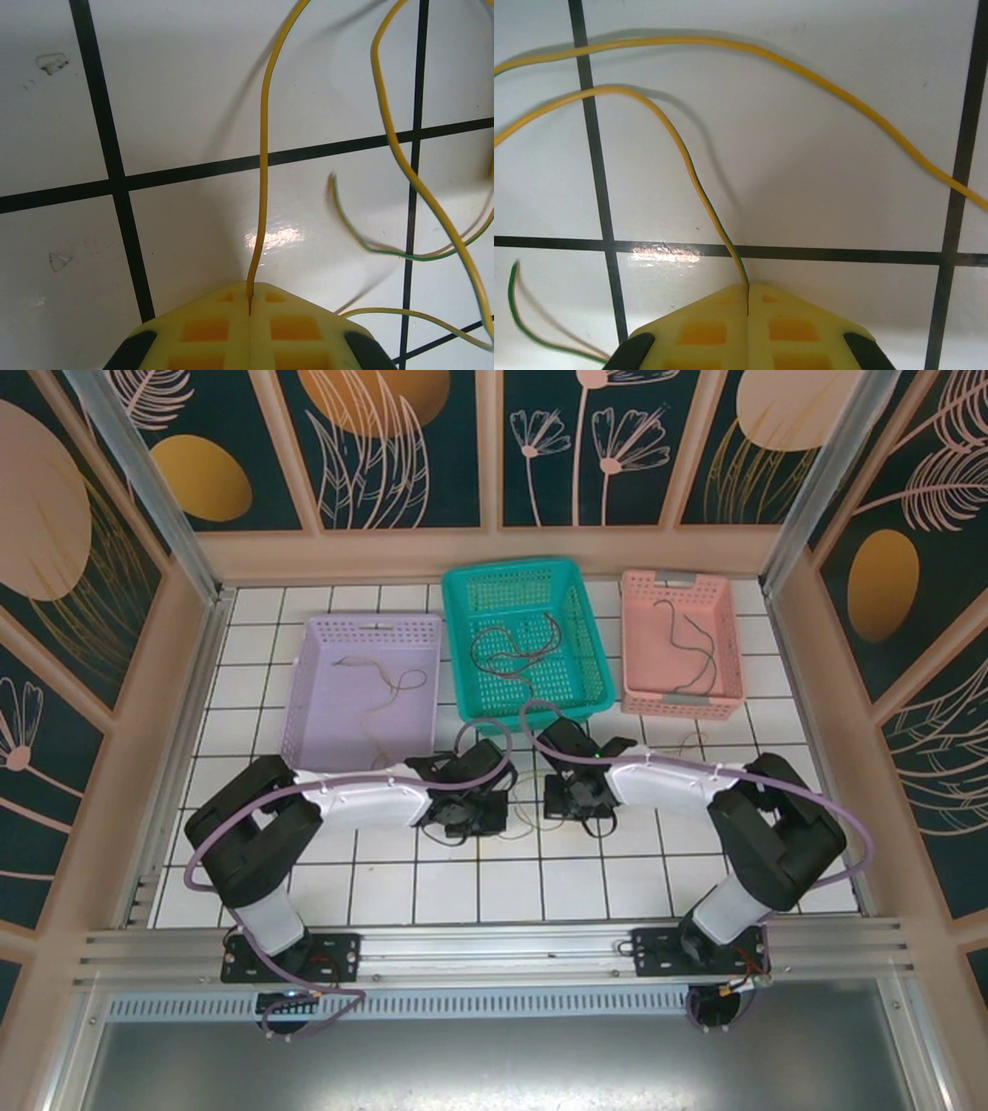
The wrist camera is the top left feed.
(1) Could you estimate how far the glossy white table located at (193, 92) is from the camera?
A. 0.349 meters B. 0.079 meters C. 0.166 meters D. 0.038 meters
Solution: B. 0.079 meters
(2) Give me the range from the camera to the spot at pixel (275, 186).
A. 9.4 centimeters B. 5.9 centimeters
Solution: A. 9.4 centimeters
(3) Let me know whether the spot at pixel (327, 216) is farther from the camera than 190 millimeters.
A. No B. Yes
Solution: A. No
